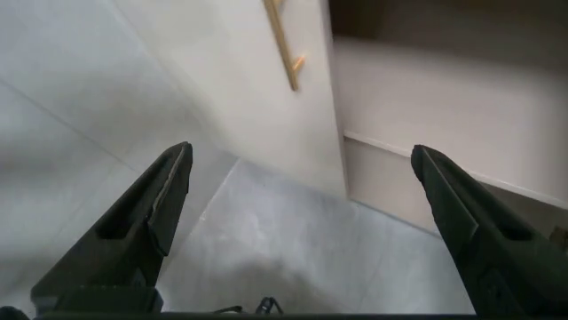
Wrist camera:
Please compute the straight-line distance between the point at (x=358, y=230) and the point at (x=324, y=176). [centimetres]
Around 27.8 cm, point to point.

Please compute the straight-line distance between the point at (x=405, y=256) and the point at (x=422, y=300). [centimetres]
Around 10.8 cm, point to point.

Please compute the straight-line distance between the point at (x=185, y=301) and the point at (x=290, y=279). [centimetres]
Around 34.5 cm, point to point.

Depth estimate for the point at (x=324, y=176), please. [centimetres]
Somewhere near 66.1 cm.

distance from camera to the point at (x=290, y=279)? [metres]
The depth is 0.834 m.

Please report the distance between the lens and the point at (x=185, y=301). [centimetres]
Roughly 90.3 cm from the viewpoint.

